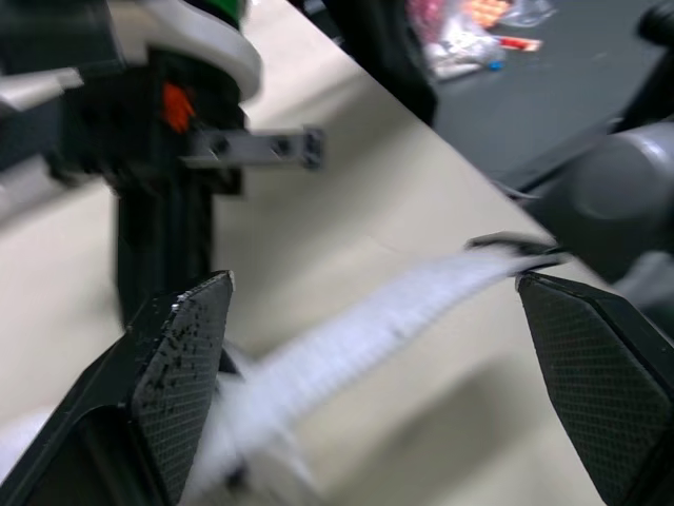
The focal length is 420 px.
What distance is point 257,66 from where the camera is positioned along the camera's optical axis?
0.450 feet

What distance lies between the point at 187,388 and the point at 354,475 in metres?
0.080

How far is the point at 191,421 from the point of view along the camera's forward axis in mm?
73

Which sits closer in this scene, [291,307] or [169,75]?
[169,75]

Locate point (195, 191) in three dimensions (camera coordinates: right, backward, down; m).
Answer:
(-0.046, -0.132, -0.020)

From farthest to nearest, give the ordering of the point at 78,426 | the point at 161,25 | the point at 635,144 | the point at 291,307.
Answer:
the point at 635,144 > the point at 291,307 > the point at 161,25 > the point at 78,426

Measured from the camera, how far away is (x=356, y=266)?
0.175 m

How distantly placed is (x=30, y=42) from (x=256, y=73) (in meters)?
0.065

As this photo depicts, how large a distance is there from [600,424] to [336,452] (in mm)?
86

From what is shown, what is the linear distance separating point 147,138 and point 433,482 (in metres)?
0.130

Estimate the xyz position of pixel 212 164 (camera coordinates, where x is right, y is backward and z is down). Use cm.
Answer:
(-3.8, -12.5, -2.7)

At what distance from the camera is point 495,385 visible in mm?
133

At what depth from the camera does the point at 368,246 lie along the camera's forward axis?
18.1 centimetres

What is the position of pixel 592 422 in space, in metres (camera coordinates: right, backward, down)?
(0.044, -0.072, 0.029)

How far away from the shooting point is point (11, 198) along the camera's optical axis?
251 millimetres

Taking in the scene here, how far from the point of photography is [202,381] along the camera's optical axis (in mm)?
80

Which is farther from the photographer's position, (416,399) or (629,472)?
(416,399)

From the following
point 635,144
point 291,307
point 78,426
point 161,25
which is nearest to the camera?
point 78,426

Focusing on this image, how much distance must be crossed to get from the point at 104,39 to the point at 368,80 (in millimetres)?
185

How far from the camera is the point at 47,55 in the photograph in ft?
0.287

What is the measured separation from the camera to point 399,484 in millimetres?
126

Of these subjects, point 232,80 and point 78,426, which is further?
point 232,80
